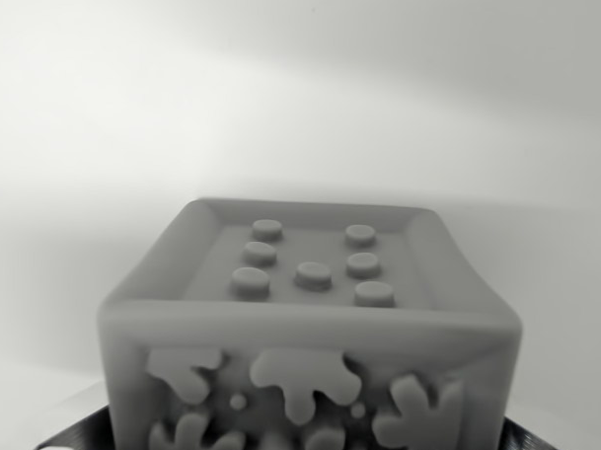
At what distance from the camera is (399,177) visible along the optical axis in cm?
11.0

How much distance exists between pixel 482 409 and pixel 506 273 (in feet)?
0.171

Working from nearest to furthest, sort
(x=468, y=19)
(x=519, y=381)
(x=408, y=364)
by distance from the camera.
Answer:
(x=408, y=364) < (x=468, y=19) < (x=519, y=381)

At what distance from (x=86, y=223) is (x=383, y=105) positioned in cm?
7.2

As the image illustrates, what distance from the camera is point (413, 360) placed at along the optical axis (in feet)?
0.221

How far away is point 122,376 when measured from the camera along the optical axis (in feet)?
0.229

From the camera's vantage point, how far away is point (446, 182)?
0.110 m

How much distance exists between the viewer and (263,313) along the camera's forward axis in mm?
66

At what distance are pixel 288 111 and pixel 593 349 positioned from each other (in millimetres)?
93

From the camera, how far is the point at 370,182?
111 mm

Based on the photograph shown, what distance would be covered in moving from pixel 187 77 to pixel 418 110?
0.049m

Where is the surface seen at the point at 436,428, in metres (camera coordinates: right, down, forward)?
(0.019, 0.029, 0.071)

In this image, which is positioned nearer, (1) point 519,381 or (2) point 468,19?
(2) point 468,19

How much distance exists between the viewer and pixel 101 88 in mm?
107

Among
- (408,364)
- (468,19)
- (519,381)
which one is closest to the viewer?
(408,364)

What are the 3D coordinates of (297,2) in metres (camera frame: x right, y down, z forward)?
(-0.001, -0.045, 0.100)

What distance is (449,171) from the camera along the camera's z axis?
0.359 feet

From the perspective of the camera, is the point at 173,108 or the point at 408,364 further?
the point at 173,108

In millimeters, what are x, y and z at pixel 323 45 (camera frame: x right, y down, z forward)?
(5, -37, 103)

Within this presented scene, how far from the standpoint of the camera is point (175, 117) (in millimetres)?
108

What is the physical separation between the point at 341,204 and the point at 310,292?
3.6cm

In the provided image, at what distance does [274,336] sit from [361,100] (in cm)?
5.9

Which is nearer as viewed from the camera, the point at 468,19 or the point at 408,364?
the point at 408,364
